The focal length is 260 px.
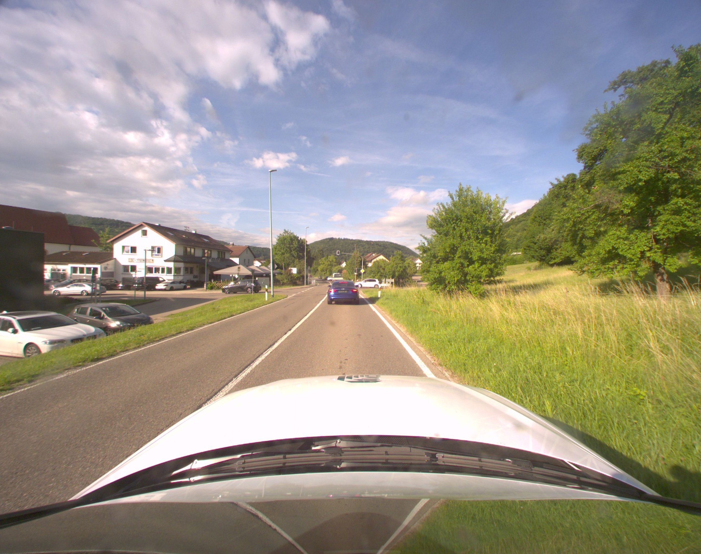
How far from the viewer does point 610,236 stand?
1081 centimetres

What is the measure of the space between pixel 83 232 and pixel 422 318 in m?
80.6

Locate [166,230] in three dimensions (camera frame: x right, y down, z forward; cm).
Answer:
(-3211, -759, 4460)

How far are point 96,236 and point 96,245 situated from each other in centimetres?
308

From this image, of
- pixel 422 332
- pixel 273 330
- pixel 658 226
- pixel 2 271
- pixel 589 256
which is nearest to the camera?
pixel 422 332

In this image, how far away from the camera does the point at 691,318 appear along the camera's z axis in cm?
545

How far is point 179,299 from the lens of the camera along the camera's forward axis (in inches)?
1004

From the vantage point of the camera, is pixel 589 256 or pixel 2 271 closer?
pixel 589 256

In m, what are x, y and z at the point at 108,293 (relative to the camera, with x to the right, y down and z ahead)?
(-30.57, 2.27, 32.52)

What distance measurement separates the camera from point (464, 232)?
50.4ft

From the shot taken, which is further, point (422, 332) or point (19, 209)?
point (19, 209)

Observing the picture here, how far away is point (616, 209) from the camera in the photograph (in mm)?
10900

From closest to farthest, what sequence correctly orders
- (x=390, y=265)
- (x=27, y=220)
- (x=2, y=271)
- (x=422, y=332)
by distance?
(x=422, y=332)
(x=2, y=271)
(x=390, y=265)
(x=27, y=220)

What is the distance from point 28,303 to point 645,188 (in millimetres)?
34137

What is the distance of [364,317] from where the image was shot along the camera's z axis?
396 inches

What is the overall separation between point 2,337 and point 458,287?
60.7 feet

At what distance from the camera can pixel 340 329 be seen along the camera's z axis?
25.1ft

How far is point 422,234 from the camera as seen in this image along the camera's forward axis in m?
15.2

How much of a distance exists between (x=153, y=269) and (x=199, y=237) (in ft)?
42.0

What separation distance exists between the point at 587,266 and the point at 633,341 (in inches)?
350

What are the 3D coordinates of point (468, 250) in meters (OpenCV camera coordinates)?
(5.91, -1.27, 13.75)

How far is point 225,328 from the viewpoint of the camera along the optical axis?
26.7 feet

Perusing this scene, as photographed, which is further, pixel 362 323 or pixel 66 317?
pixel 66 317
